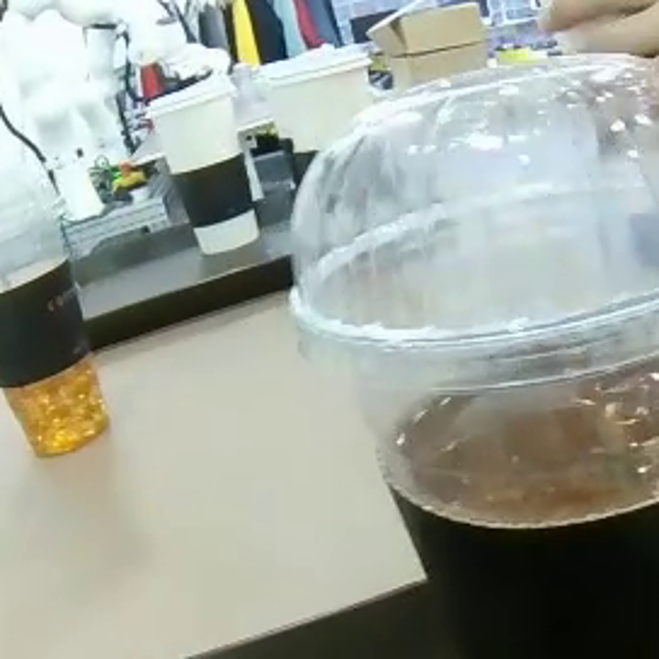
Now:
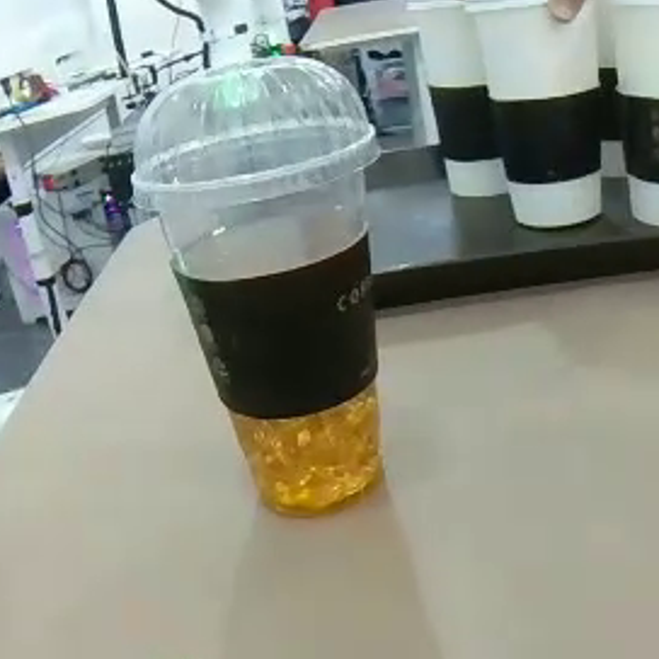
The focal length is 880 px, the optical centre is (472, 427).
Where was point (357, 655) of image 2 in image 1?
[75, 510]
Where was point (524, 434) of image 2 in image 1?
[205, 386]
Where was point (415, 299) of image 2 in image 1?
[158, 326]
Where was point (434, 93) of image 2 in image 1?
[177, 179]
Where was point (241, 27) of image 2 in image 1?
[79, 152]
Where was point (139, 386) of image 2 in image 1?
out of view
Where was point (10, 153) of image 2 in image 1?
out of view
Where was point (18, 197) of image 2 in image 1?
out of view
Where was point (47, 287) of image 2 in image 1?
out of view
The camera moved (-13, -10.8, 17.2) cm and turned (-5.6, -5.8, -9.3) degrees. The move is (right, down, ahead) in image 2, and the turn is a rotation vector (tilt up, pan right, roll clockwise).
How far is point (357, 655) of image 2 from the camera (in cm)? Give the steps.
In image 1: (75, 510)
Lens distortion: too large to triangulate
Depth ≈ 29.0 cm
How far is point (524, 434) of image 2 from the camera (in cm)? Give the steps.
In image 1: (205, 386)
Lens distortion: too large to triangulate
Depth ≈ 39.6 cm
